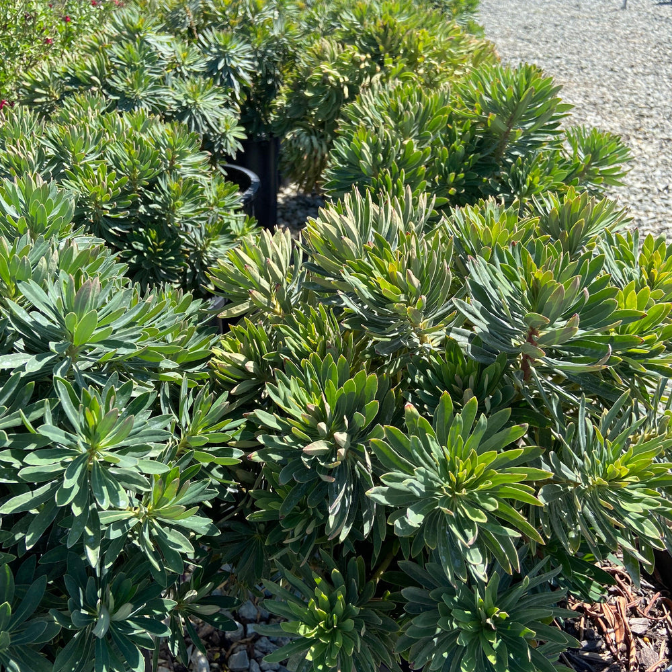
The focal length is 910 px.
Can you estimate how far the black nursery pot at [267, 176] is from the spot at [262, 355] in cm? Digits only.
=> 118.8
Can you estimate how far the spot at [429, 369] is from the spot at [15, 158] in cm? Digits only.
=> 72.5
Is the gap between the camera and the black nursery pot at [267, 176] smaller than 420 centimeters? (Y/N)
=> Y.
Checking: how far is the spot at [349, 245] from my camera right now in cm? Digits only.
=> 111.4
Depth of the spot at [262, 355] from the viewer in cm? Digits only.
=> 113.7
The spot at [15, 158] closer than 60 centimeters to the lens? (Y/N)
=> N.
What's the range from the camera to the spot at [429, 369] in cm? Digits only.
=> 107.8
